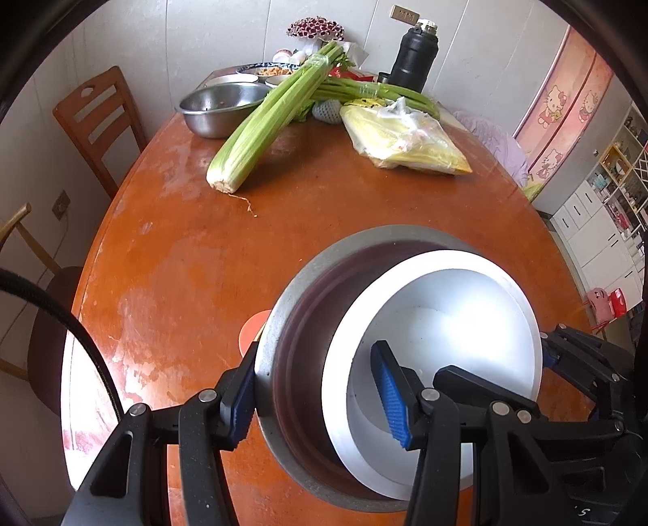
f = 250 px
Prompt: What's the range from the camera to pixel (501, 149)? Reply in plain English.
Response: Roughly 36.4 in.

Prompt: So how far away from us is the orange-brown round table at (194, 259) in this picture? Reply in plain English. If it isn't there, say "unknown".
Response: Its depth is about 8.6 in.

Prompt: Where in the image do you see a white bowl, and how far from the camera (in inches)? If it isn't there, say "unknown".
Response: (441, 323), 4.9 in

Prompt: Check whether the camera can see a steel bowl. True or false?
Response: True.

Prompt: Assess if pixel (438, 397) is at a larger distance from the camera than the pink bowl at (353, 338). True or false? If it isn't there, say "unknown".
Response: unknown

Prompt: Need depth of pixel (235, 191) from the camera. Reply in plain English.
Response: Roughly 10.6 in from the viewpoint.

